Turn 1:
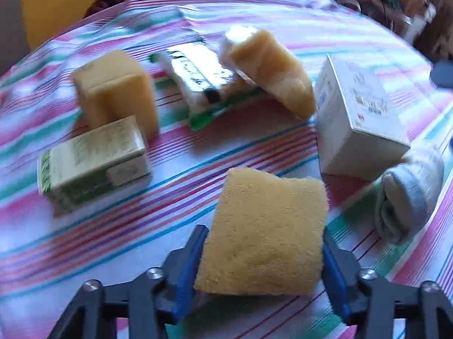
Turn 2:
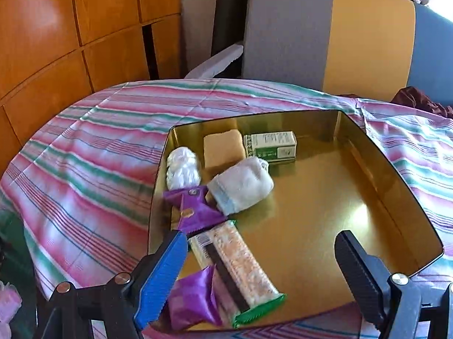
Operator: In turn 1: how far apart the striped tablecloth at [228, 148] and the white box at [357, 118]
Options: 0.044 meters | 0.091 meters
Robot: 0.091 meters
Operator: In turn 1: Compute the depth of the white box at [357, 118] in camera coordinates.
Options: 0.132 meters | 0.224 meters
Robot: 0.132 meters
